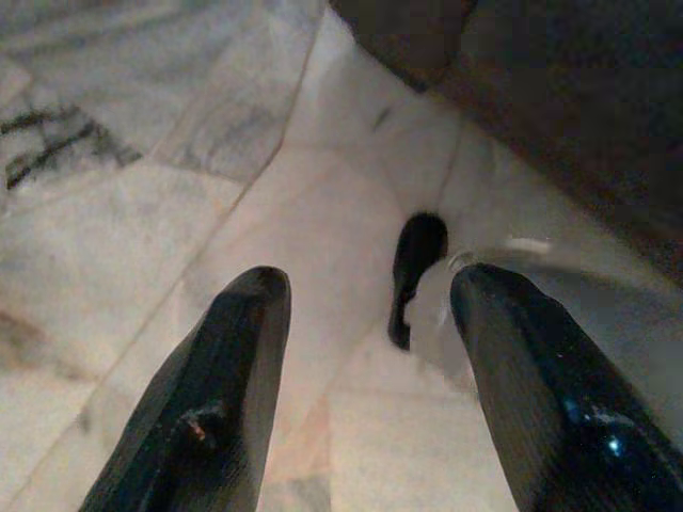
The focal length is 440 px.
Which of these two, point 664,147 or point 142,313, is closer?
point 664,147

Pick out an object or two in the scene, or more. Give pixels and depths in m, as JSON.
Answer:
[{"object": "pale marble floor", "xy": [140, 164], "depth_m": 0.640}]

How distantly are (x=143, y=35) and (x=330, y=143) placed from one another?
1.049 feet

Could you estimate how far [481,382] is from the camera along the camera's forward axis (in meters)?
0.089

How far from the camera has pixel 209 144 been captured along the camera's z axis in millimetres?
637

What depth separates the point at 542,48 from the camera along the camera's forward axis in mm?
254

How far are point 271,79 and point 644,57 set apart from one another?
512mm

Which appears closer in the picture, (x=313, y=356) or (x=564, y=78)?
(x=564, y=78)

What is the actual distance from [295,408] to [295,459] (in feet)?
0.256

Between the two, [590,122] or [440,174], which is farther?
[440,174]

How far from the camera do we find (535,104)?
300mm

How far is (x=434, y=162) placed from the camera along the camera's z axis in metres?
0.628

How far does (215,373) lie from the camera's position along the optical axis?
0.204 feet

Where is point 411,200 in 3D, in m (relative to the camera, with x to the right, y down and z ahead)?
(0.095, -0.080, 0.631)

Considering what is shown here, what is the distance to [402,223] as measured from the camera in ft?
2.075

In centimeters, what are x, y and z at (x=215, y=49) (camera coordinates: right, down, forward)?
(-19.2, -30.2, 63.4)

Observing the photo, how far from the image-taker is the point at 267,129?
2.081 feet

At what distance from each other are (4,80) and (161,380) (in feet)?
2.630
